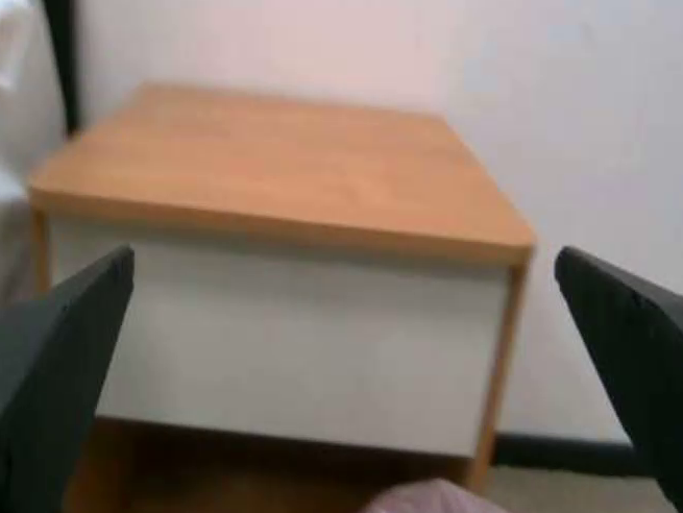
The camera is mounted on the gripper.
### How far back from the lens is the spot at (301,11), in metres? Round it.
0.64

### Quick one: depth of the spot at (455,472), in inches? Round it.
19

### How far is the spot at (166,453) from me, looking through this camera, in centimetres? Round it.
69

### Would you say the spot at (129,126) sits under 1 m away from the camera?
Yes

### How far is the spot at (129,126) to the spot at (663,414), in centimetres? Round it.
49

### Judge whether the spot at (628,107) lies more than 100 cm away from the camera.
No

